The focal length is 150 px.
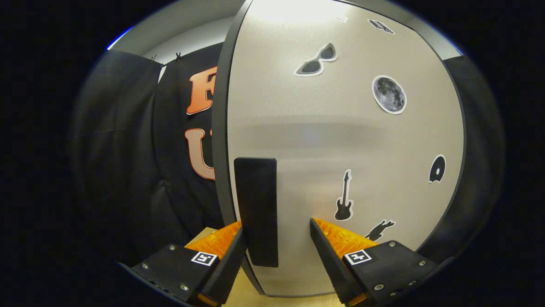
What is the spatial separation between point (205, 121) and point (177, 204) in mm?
628

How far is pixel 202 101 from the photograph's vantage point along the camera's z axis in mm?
641

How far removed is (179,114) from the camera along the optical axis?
2.331 feet

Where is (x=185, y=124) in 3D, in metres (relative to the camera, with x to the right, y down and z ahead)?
(-0.468, -0.179, 0.702)

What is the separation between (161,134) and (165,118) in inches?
4.41

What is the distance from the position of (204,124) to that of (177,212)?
668 millimetres

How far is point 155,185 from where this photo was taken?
0.724 m

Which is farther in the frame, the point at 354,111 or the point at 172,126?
the point at 172,126

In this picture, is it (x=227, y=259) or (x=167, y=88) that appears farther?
(x=167, y=88)

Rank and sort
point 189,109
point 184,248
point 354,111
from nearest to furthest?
point 184,248
point 354,111
point 189,109

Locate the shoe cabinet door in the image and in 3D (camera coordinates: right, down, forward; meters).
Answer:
[350,133], at (0.071, -0.021, 0.123)

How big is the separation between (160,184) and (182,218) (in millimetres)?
285

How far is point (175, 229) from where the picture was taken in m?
0.684

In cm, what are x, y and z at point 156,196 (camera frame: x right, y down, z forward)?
(-73.6, 29.6, 70.6)

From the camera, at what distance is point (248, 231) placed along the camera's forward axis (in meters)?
0.116

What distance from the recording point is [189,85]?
672 mm

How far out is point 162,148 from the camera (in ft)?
2.479

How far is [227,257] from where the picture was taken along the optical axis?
2.85 inches
